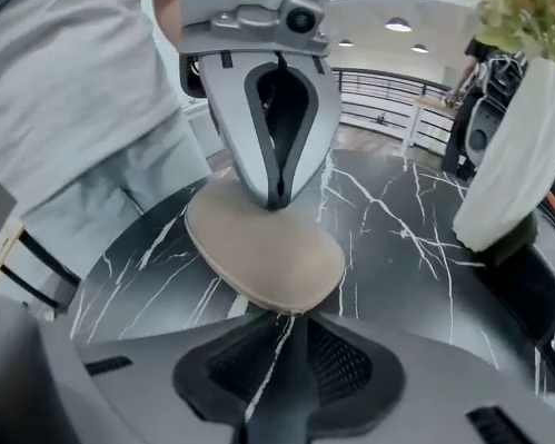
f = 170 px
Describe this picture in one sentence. A gripper with grey and black fingers is at a smooth, rounded beige object on a dark, white-veined tabletop, with a person in light clothing standing to the left and a white vase of flowers to the right.
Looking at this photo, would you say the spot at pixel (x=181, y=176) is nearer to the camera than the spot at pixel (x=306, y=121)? No
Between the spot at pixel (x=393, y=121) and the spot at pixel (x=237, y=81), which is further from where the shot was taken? The spot at pixel (x=393, y=121)
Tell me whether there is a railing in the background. Yes, there is.
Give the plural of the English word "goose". Geese
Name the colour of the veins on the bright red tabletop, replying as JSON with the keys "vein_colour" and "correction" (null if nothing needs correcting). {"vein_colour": "white", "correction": "The tabletop is black, not bright red."}
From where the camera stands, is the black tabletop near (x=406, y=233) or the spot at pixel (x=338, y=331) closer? The spot at pixel (x=338, y=331)
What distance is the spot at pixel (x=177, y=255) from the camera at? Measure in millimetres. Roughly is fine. 175 millimetres
